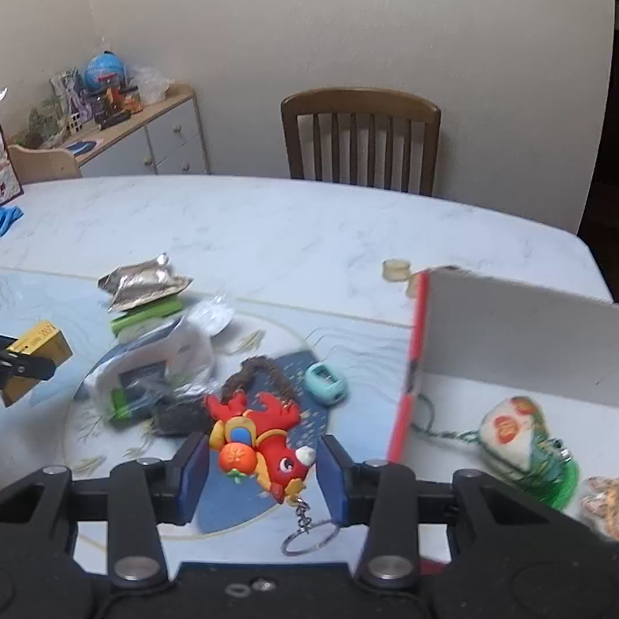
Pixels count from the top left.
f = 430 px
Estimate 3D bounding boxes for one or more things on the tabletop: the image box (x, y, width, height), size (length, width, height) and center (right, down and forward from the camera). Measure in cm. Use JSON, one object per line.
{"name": "white plastic package", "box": [84, 318, 131, 101], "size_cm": [11.1, 4.8, 6.2], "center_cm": [-12.5, 6.3, 34.0]}

